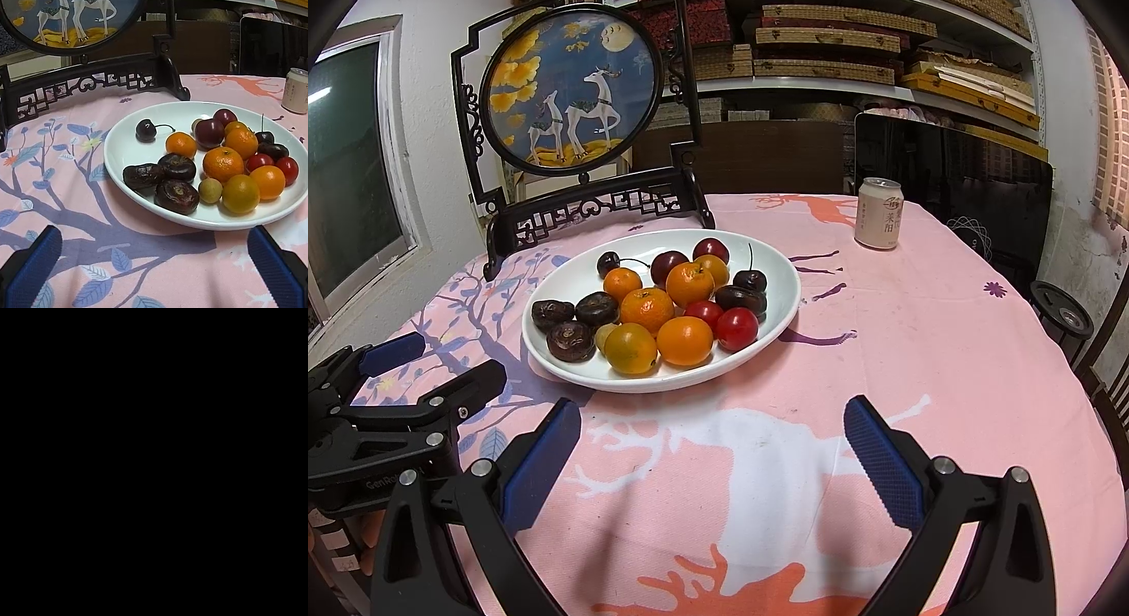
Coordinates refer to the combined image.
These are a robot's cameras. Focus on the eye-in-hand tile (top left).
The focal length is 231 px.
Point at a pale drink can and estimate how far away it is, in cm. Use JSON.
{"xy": [298, 91], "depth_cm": 39.8}
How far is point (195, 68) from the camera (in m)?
1.129
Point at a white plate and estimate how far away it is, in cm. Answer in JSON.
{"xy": [116, 137], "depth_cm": 29.2}
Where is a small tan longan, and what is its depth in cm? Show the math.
Pixel: (209, 189)
Edges: (205, 204), (214, 178)
Span in pixels = sqrt((214 - 205)**2 + (204 - 178)**2) = 28 px
Real span ~ 2.6 cm
Distance = focal length * real span / span in pixels = 231 * 2.6 / 28 = 21.4 cm
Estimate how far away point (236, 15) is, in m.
1.061
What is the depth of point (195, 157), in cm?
29.3
